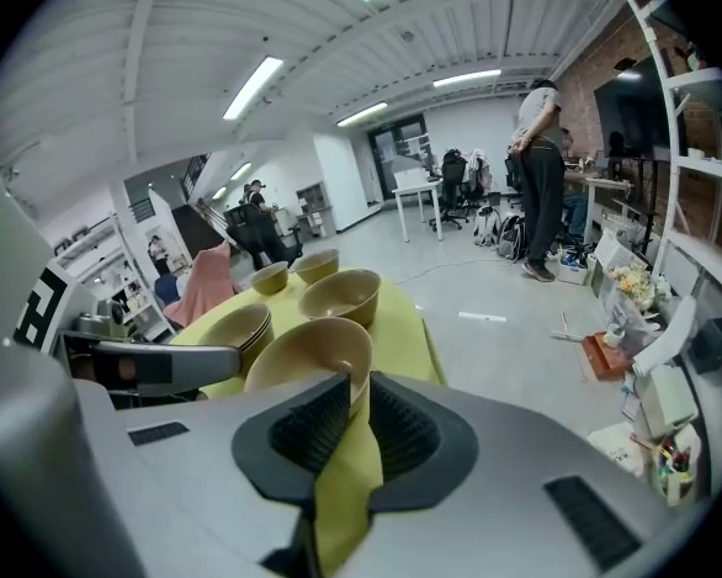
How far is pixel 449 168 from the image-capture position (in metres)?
2.252

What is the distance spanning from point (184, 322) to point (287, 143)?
447.7cm

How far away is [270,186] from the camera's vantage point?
14.525 feet

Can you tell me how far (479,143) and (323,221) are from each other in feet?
14.568

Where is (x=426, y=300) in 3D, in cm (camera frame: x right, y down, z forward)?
(54.6, 9.4, 149.8)

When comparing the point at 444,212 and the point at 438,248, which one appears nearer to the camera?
the point at 438,248

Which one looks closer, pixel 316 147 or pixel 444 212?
pixel 444 212

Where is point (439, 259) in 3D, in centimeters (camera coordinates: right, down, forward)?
(88.8, -33.0, 200.8)

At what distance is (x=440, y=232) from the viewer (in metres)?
2.370

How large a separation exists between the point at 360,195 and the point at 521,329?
5091mm

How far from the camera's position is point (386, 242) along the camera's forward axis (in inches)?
116.44

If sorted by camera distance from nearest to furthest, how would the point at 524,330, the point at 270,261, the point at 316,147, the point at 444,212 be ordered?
the point at 524,330, the point at 270,261, the point at 444,212, the point at 316,147

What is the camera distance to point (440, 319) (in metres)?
1.277

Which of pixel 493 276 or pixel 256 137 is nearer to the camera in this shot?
pixel 493 276

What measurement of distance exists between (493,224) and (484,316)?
127.4 centimetres

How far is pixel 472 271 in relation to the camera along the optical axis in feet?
5.341

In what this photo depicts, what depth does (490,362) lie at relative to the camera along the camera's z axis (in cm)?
88.7

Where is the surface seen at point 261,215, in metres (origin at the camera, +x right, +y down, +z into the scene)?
(-0.942, -0.699, 1.561)

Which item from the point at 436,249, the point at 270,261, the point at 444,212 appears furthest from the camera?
the point at 444,212

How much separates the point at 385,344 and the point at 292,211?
5215 millimetres

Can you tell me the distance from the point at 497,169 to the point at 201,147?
6.644m

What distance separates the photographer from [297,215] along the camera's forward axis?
15.050 ft

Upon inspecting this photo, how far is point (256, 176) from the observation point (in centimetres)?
440.0
